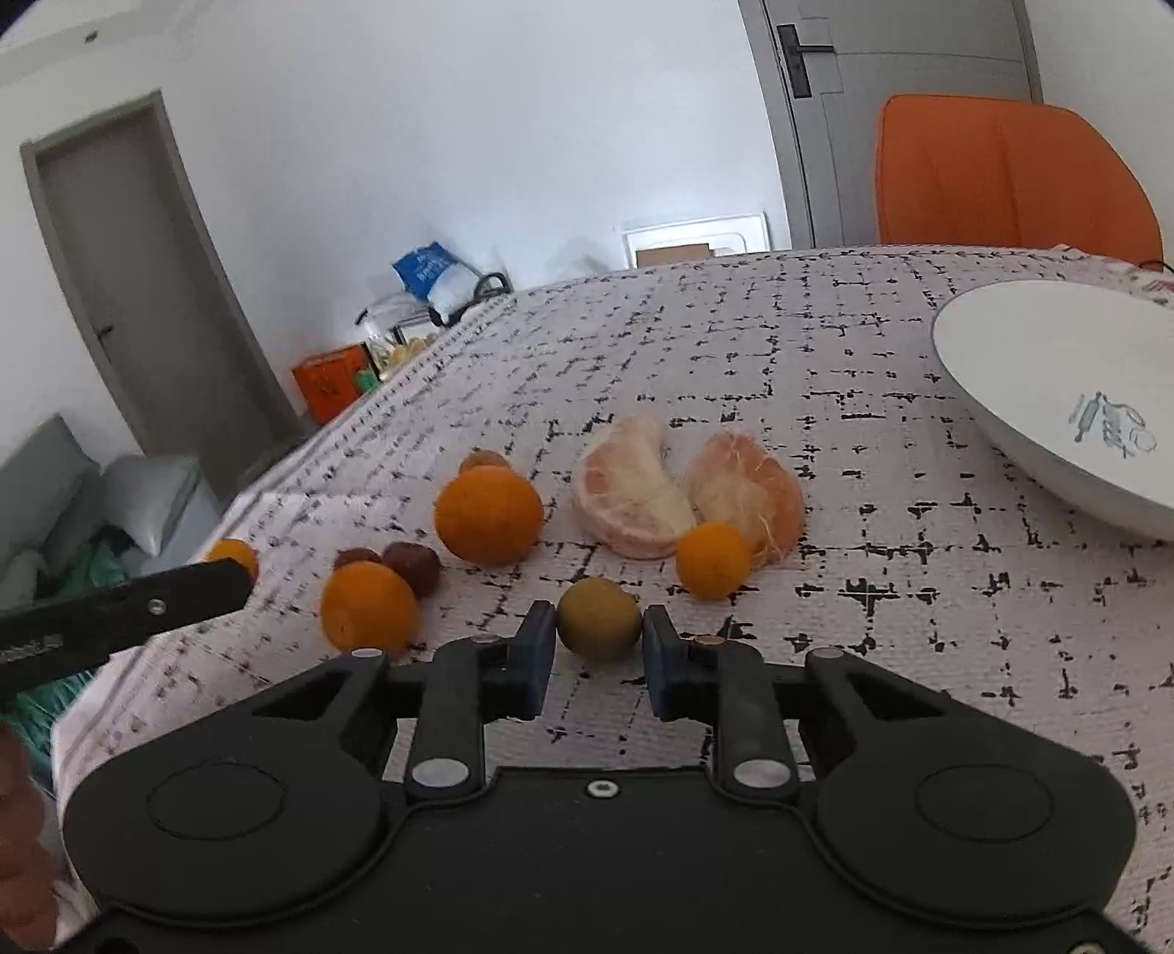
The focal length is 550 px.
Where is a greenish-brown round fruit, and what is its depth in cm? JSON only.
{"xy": [599, 616], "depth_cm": 13.7}
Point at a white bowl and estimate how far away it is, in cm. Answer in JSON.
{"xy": [1028, 367], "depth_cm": 20.8}
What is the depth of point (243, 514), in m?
0.325
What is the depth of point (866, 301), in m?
0.326
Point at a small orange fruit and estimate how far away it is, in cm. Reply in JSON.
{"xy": [712, 560], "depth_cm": 17.0}
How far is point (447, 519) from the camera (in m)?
0.208
